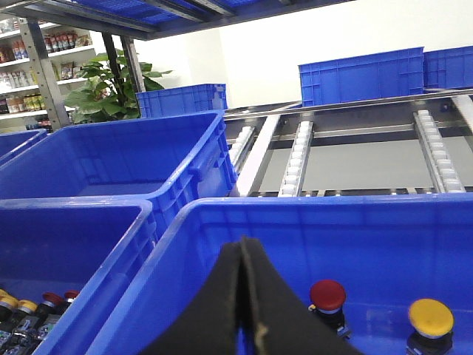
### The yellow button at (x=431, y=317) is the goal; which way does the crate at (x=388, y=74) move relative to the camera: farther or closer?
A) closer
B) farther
A)

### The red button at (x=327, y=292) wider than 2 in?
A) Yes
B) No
B)

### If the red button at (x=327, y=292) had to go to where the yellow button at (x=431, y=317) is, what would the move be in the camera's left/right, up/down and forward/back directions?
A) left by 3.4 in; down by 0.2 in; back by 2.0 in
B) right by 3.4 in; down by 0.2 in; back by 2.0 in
B)

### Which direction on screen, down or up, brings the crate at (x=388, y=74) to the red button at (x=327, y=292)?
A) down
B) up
A)

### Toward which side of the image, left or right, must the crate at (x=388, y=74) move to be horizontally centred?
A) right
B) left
B)

